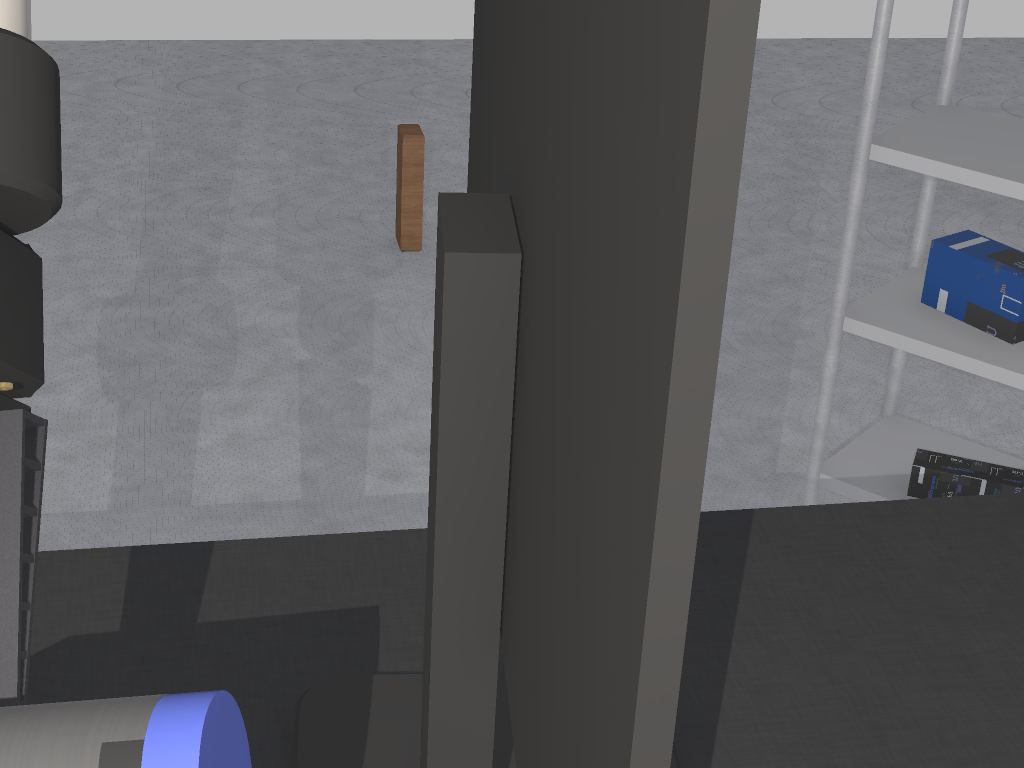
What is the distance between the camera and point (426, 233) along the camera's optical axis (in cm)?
355.3

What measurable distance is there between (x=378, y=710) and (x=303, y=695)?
0.119 ft

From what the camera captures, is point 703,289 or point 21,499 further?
point 21,499

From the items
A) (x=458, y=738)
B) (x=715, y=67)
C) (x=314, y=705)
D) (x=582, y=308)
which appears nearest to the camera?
(x=715, y=67)

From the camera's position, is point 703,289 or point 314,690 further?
point 314,690

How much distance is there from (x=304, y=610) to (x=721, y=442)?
6.566 ft

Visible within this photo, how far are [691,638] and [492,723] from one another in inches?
9.02

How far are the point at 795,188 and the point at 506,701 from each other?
328.0 cm

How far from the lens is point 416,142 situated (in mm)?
3349

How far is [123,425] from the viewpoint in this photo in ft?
8.98

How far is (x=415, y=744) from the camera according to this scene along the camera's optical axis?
736 millimetres

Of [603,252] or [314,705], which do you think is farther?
[314,705]

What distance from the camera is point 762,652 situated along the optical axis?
2.716 feet

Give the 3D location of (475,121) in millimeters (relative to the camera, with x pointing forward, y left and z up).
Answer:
(792, 17, 125)

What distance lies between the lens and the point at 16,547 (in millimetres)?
491

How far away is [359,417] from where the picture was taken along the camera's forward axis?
280.3 centimetres

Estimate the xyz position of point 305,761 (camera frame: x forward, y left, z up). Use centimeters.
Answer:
(72.2, 8.9, -16.4)

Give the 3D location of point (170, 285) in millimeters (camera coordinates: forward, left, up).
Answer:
(3246, 665, 192)

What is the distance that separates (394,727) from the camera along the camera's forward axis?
746mm

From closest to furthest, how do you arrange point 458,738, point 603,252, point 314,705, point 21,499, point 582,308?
point 603,252, point 582,308, point 21,499, point 458,738, point 314,705

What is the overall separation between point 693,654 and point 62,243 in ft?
9.20

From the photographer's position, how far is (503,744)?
73.9cm

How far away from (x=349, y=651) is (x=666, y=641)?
517mm
